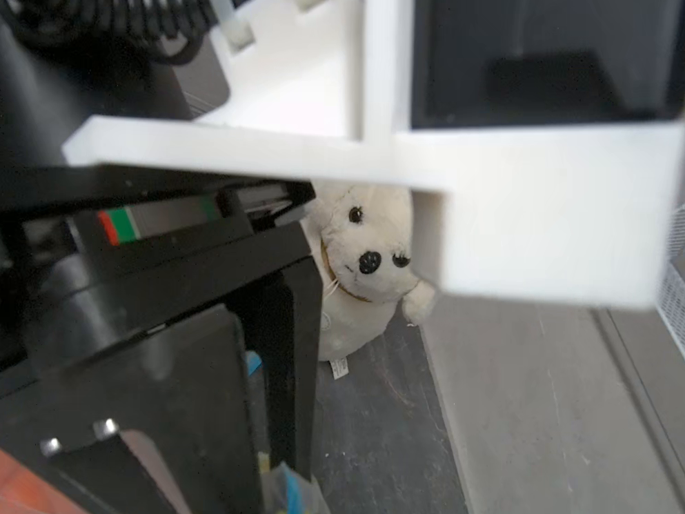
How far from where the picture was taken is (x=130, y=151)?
2.55 inches

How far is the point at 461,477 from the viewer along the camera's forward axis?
0.595 m

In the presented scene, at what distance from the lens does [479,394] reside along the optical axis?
62.4 cm

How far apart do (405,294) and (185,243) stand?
329 mm

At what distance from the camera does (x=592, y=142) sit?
5.2cm

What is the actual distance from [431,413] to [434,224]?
1.939ft

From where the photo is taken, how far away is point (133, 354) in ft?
0.256

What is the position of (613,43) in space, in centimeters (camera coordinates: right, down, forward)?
(2.7, -2.0, 5.0)

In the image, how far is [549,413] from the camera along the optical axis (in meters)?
0.560

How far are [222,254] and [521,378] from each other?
0.566 metres

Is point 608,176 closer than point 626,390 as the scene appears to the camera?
Yes

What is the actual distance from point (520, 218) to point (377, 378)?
535 mm

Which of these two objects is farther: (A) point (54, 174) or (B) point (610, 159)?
(A) point (54, 174)

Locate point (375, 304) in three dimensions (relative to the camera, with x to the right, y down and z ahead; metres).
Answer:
(0.030, 0.043, 0.443)

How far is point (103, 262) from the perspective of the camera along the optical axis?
0.249ft

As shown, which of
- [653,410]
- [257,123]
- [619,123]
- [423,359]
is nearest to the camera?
[619,123]

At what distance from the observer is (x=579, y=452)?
1.741 feet

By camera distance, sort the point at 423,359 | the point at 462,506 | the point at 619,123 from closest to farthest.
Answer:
1. the point at 619,123
2. the point at 462,506
3. the point at 423,359

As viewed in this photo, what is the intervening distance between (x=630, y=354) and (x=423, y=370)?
9.28 inches

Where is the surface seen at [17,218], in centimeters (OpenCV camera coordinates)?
(-5.1, -0.6, 6.8)

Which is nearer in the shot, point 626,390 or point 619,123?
point 619,123

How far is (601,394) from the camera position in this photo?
52.9cm

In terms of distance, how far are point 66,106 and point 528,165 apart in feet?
0.282
